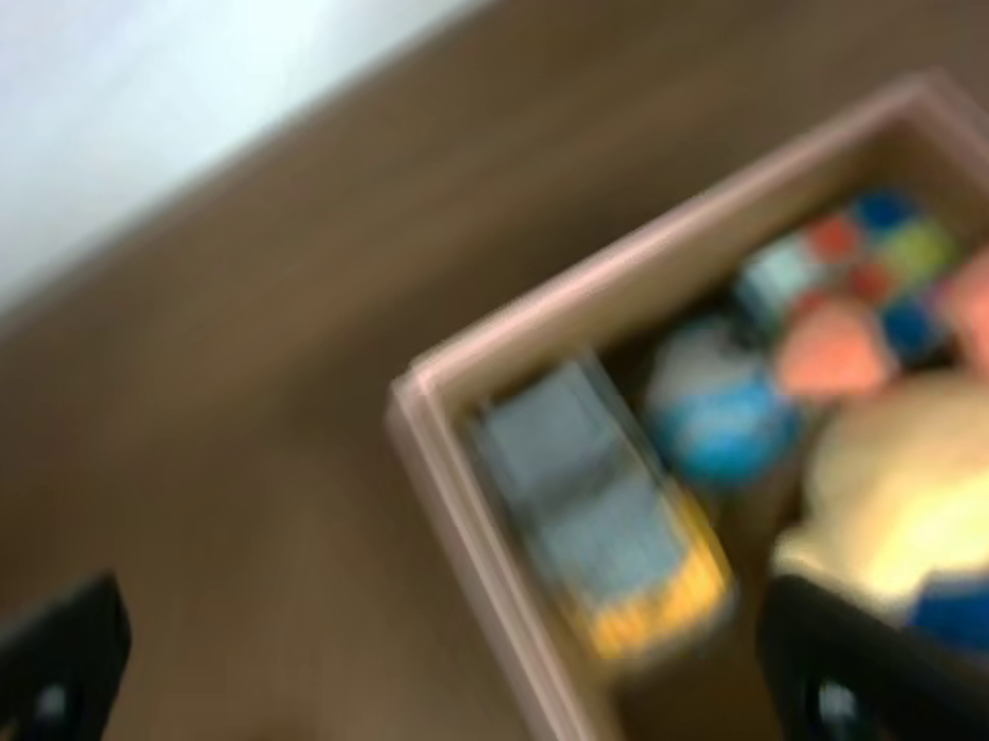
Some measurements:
In my own camera frame, to point at the container at (x=913, y=140) I have to go up.
To line the gripper up with the multicoloured puzzle cube at (x=872, y=254), it needs to move 14.9 cm to the right.
The container at (x=913, y=140) sits 21.5 cm from the camera.
Looking through the camera, the multicoloured puzzle cube at (x=872, y=254) is about 23.1 cm away.
